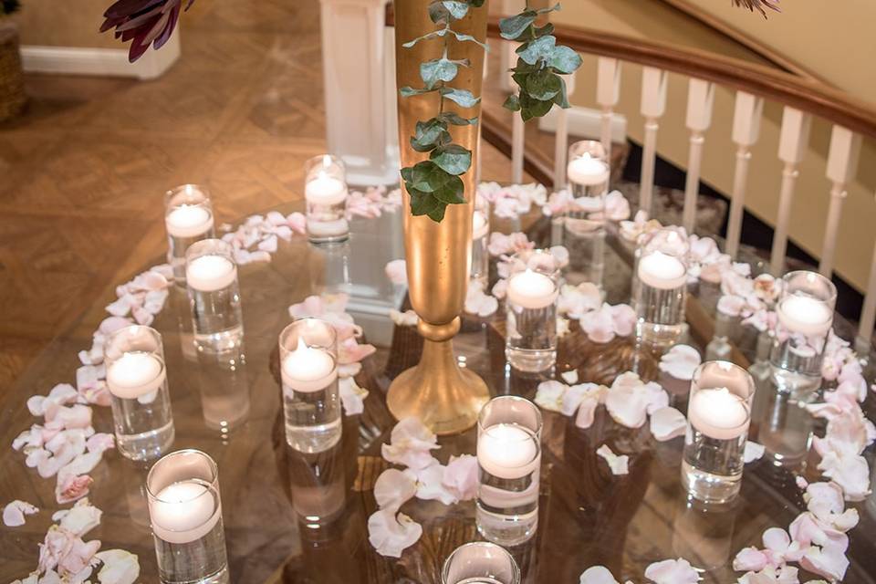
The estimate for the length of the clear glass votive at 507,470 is 18 cm.
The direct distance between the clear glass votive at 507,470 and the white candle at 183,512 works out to 39 cm.
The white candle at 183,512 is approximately 7 cm in width.
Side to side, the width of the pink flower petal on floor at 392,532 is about 6 cm.
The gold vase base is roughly 13 cm across.
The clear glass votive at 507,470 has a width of 7 cm.
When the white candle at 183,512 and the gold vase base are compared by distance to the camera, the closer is the white candle.
